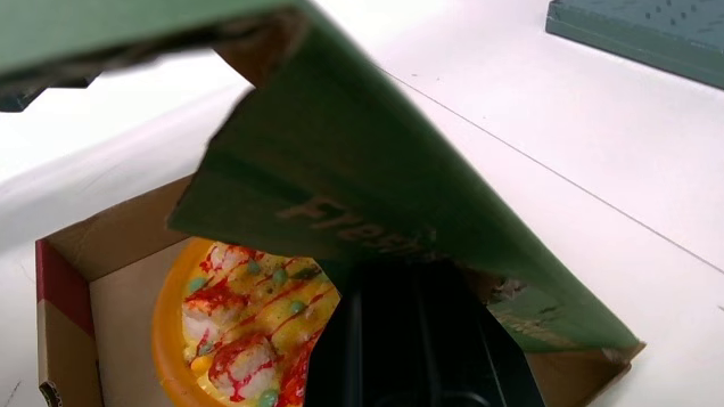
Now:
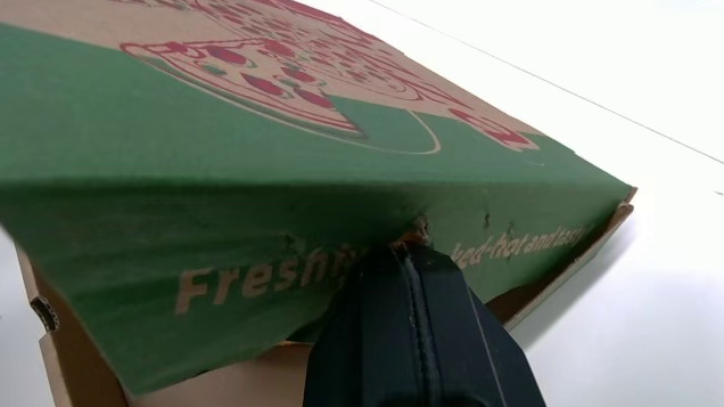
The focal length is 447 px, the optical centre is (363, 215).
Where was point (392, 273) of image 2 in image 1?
on the gripper
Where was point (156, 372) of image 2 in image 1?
on the gripper
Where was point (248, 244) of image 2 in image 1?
on the gripper
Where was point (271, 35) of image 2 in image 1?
hidden
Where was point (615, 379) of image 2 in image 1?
out of view
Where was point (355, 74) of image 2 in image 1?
hidden
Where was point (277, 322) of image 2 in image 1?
on the gripper
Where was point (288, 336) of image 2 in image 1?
on the gripper
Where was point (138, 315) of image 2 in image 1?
on the gripper
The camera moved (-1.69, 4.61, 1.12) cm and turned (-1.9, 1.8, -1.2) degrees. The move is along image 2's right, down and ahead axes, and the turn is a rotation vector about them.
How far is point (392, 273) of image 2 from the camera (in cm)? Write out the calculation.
Match in image 1: it moves with the camera, so can't triangulate
Estimated depth ≈ 7.9 cm
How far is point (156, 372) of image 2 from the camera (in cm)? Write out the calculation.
Match in image 1: it moves with the camera, so can't triangulate
Estimated depth ≈ 7.2 cm
